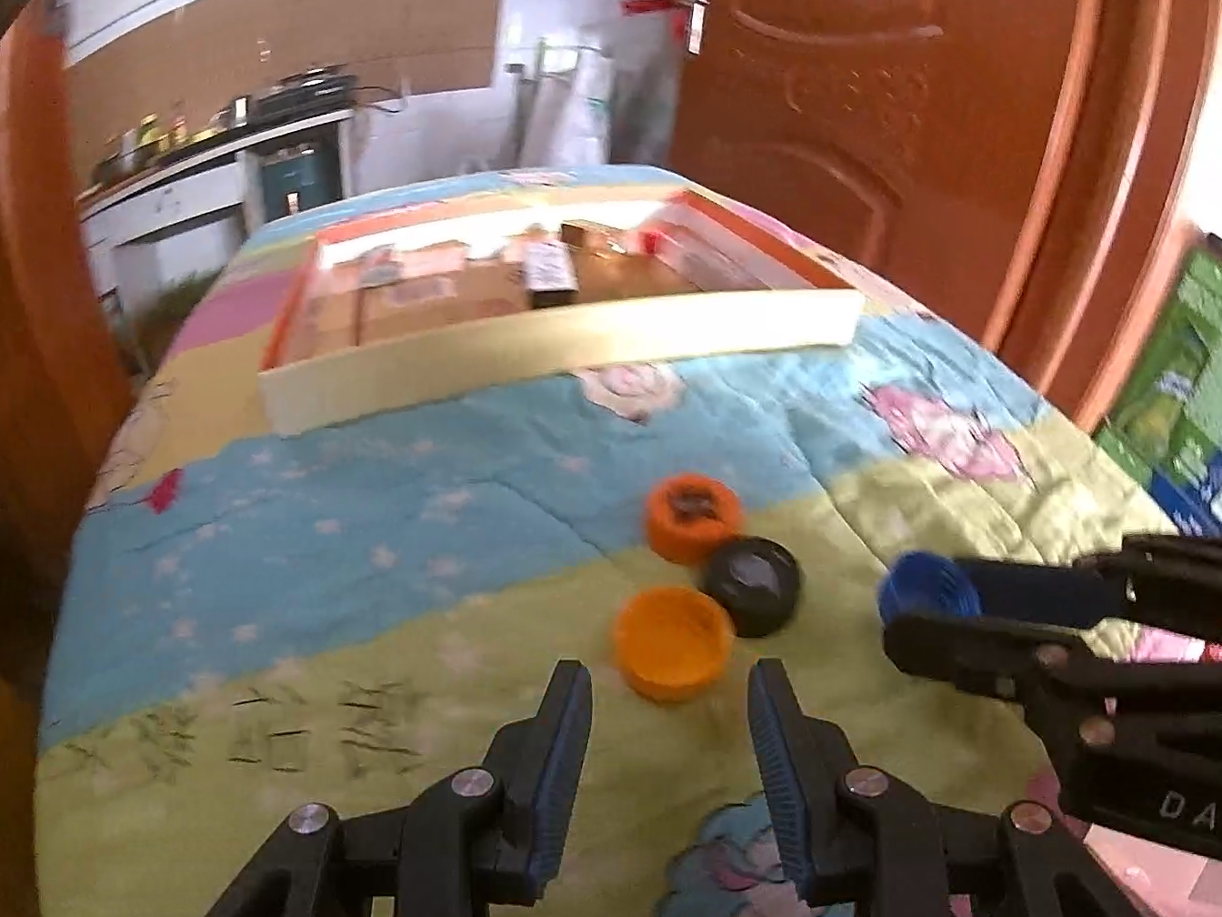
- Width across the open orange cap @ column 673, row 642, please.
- ~32 mm
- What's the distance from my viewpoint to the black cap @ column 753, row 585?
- ~156 mm
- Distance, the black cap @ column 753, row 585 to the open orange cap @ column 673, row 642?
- ~28 mm
